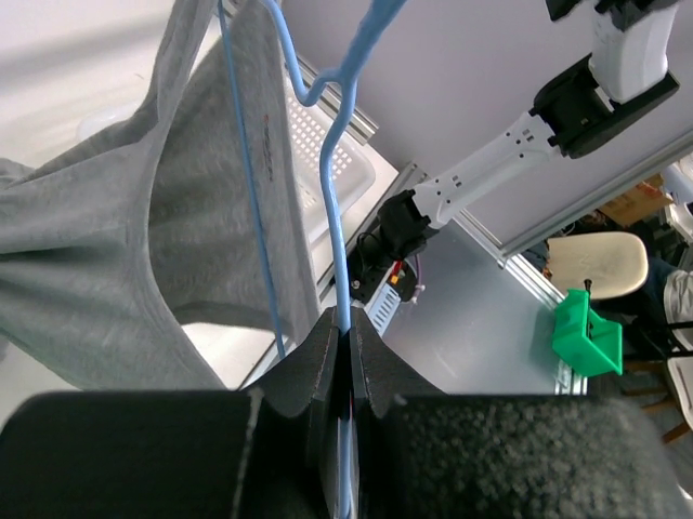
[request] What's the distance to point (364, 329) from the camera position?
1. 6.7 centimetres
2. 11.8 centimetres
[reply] 2. 11.8 centimetres
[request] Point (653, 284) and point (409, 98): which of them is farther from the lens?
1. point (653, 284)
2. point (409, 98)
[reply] 1. point (653, 284)
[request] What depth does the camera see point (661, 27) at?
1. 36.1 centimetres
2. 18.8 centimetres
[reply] 1. 36.1 centimetres
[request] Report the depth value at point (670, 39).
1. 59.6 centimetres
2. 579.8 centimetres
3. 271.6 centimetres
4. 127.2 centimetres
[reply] 1. 59.6 centimetres
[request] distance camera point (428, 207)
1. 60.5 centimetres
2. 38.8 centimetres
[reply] 1. 60.5 centimetres
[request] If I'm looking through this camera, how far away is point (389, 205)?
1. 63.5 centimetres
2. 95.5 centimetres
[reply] 1. 63.5 centimetres
